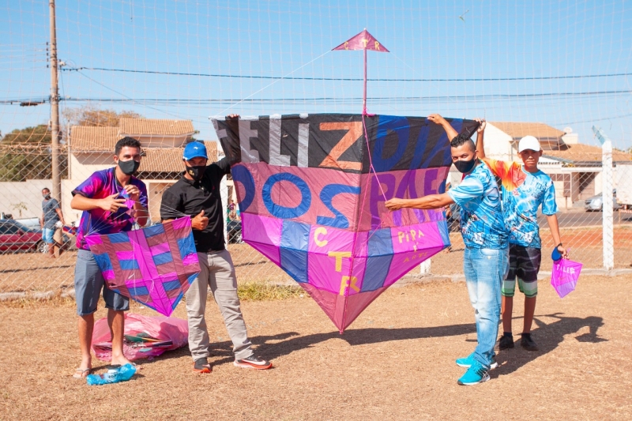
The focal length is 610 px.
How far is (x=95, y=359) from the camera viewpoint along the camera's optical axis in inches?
215

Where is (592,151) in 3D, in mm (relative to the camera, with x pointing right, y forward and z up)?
(14331, 31375, 3067)

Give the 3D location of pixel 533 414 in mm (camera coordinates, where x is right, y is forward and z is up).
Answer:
(1447, 4031, -1355)

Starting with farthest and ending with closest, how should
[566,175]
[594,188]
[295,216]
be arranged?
[594,188], [566,175], [295,216]

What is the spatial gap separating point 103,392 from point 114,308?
0.75 metres

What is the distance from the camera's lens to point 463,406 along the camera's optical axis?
13.8ft

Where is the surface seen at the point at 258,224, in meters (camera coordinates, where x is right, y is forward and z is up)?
(-0.54, 5.67, -0.13)

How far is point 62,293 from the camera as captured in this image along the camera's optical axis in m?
8.12

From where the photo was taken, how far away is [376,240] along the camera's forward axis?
5398 millimetres

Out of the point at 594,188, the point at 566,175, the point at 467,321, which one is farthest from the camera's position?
the point at 594,188

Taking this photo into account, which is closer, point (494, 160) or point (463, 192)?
point (463, 192)

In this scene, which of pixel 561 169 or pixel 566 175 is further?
pixel 566 175

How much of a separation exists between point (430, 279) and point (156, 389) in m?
5.57

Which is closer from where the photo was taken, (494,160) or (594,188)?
(494,160)

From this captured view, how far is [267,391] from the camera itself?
458cm

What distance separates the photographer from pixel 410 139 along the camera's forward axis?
5324 mm

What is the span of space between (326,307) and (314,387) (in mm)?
1005

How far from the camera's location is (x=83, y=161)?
1094cm

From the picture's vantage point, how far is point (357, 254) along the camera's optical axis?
5.26 m

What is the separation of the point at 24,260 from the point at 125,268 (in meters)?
9.66

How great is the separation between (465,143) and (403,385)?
1912mm

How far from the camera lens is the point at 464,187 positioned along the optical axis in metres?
4.45

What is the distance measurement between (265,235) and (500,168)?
89.4 inches
